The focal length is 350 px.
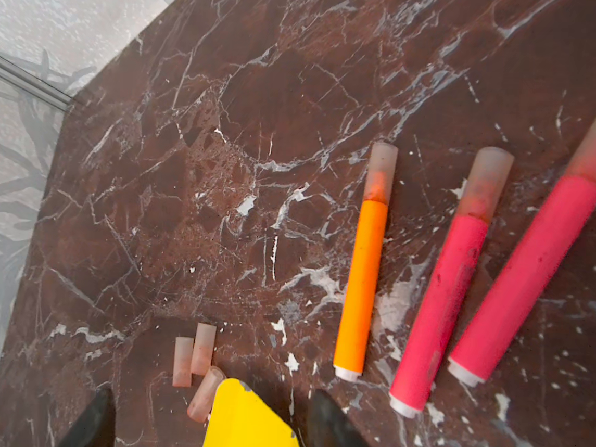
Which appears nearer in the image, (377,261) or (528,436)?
(528,436)

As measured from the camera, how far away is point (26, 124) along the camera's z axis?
653 millimetres

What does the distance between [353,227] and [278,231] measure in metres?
0.060

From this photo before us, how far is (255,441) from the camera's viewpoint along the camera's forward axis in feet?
0.734

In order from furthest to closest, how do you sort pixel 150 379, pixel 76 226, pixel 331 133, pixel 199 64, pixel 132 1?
pixel 132 1, pixel 76 226, pixel 199 64, pixel 150 379, pixel 331 133

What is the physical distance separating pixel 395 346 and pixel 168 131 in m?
0.333

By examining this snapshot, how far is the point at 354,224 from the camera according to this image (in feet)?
0.821

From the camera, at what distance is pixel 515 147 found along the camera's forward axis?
218 mm

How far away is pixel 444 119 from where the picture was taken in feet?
0.789

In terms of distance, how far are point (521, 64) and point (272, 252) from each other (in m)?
0.181

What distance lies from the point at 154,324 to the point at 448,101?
0.294 metres

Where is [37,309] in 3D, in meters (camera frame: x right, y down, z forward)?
(-0.414, 0.132, 0.485)

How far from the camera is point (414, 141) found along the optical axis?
0.246 metres

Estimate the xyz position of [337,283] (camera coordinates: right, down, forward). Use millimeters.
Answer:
(22, 36, 245)

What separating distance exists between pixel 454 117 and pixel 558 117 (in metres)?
0.045

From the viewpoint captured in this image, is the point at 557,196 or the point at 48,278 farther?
the point at 48,278

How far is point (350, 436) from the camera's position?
0.082m

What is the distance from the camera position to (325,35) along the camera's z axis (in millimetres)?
312

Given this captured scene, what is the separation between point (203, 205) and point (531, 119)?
245 mm

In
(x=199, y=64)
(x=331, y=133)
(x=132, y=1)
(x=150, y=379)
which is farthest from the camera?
(x=132, y=1)

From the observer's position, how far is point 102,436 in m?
0.074

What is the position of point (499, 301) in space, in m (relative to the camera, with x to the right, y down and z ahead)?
(0.086, 0.032, 0.190)

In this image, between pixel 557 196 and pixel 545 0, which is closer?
pixel 557 196
